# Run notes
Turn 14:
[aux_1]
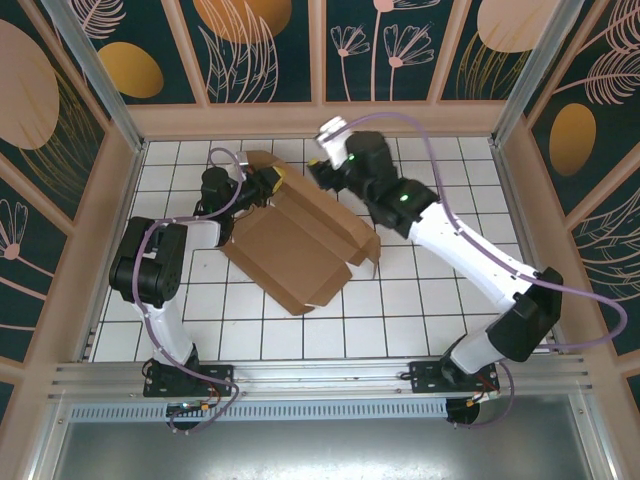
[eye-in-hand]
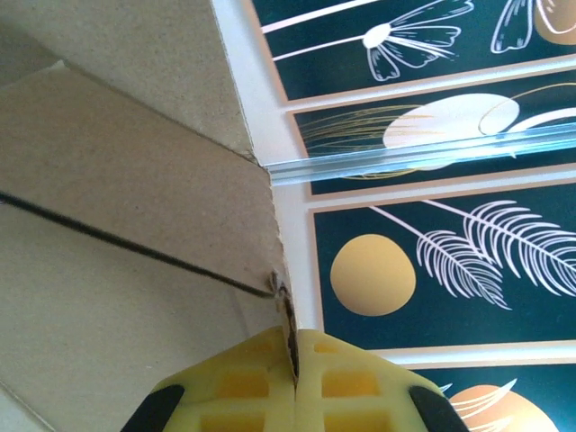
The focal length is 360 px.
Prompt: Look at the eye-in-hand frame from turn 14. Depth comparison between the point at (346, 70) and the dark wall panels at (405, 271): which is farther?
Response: The dark wall panels at (405, 271)

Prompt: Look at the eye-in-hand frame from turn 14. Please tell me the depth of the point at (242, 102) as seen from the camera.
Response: 56 centimeters

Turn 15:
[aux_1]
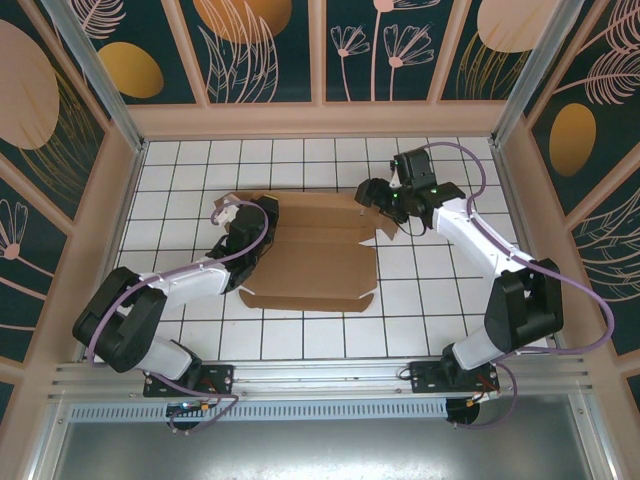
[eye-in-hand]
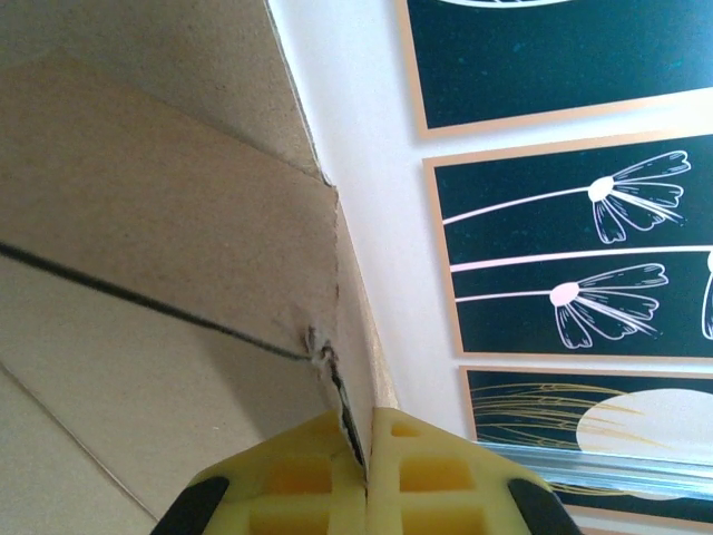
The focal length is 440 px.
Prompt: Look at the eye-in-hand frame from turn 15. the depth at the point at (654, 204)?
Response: 44 centimeters

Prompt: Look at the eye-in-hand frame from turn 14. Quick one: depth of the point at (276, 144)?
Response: 73 centimeters

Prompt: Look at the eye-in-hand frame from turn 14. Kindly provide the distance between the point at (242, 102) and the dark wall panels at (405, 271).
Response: 48 centimeters

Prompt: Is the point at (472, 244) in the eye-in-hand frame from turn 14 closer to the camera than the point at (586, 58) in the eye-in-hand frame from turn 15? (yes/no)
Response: No

